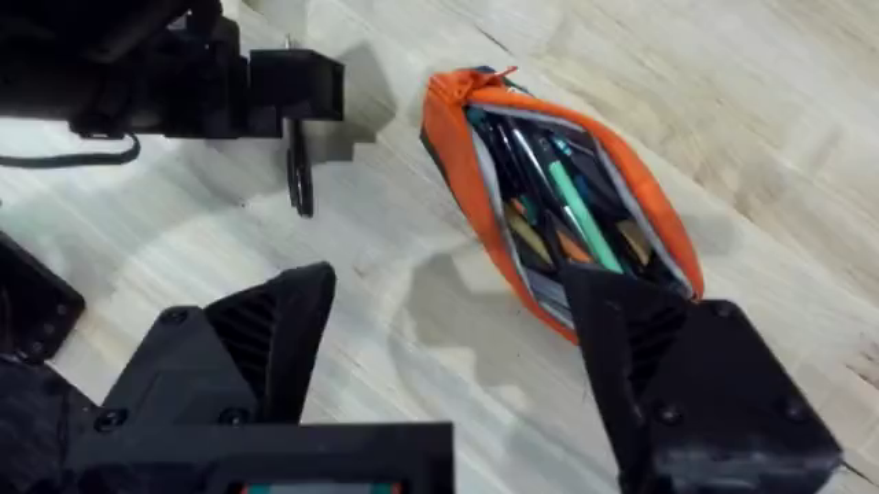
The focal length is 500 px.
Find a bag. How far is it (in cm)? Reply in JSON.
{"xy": [559, 196], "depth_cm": 34.5}
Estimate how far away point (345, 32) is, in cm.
39.9
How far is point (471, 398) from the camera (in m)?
0.401
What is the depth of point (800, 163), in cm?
36.3
